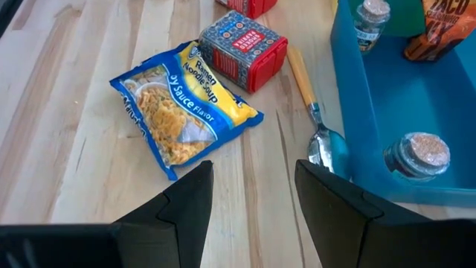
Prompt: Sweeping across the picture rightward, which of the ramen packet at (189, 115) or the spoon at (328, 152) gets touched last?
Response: the spoon

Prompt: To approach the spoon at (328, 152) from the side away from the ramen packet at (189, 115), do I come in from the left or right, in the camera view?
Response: right

